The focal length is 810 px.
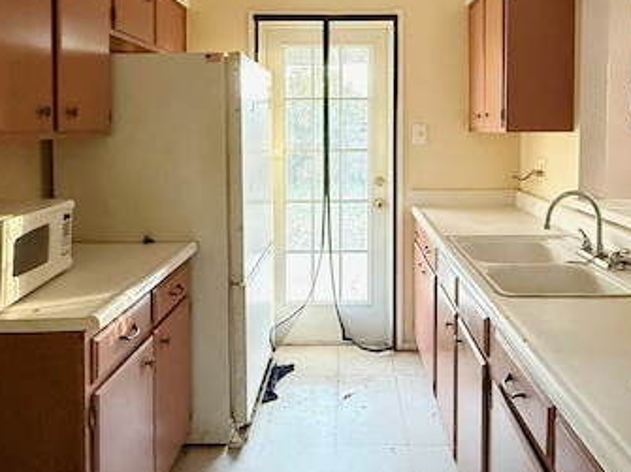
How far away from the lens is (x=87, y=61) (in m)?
2.93

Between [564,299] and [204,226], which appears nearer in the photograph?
[564,299]

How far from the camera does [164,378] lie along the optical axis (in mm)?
2853

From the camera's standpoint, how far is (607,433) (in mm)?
1132

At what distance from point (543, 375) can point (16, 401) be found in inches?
50.5

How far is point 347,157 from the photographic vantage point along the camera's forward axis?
4.76 metres

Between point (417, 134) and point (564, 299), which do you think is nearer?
point (564, 299)

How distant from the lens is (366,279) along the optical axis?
4852 mm

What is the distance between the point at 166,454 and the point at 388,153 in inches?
95.7

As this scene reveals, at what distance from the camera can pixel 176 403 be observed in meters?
3.04

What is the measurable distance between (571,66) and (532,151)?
0.76 meters

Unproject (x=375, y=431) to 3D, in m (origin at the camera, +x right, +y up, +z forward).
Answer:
(0.27, -0.86, 3.53)

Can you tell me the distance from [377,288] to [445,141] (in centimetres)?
96

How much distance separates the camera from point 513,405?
5.84 ft

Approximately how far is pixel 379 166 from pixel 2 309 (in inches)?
118

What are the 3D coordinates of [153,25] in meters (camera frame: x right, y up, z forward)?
(-0.76, 0.99, 3.86)

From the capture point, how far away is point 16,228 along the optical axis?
210 cm

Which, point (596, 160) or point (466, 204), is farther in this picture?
point (466, 204)

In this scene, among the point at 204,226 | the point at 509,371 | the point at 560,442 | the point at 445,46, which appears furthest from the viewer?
the point at 445,46

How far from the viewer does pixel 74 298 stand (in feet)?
7.26

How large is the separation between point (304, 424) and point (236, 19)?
7.64ft

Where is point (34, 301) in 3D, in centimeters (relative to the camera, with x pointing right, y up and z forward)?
(-74, -17, 217)

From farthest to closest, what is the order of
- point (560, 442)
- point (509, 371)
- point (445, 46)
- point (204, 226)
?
point (445, 46)
point (204, 226)
point (509, 371)
point (560, 442)
